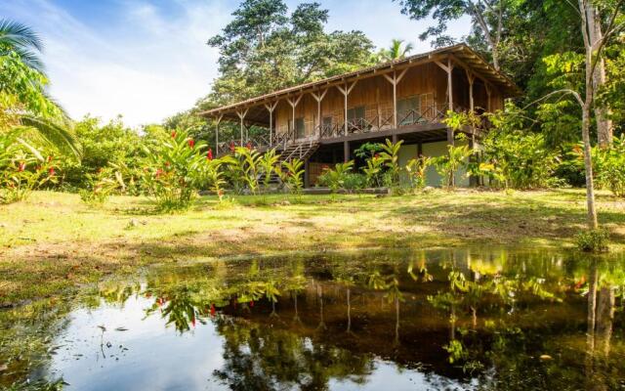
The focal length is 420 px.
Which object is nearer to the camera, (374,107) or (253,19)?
(374,107)

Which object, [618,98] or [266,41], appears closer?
[618,98]

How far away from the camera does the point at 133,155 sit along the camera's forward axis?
23.3m

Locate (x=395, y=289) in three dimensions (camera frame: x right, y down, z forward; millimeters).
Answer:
(766, 874, 3893)

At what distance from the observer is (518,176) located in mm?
7609

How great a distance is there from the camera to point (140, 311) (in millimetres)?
3402

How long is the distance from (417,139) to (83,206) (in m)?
15.1

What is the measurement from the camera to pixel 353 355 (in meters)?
2.35

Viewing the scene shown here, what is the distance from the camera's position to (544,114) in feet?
23.3

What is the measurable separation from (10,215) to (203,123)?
22662 millimetres

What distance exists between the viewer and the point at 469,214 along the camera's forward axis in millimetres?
9289

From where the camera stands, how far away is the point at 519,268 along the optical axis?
486 cm

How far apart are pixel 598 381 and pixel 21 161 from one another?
35.1ft

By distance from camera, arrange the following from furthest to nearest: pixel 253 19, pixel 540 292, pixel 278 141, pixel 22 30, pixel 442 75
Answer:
pixel 253 19 → pixel 278 141 → pixel 442 75 → pixel 22 30 → pixel 540 292

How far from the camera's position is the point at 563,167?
16.0 meters

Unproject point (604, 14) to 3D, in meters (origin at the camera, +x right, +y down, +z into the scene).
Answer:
(12.46, -7.72, 17.88)

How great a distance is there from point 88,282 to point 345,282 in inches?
107

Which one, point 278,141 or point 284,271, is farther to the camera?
point 278,141

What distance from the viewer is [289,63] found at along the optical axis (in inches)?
1447

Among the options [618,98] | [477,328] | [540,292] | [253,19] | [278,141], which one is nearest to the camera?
[477,328]

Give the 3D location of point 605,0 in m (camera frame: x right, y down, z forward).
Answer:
(4.52, -3.00, 6.46)

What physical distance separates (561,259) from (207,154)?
7.65 meters

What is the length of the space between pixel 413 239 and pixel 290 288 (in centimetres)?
371
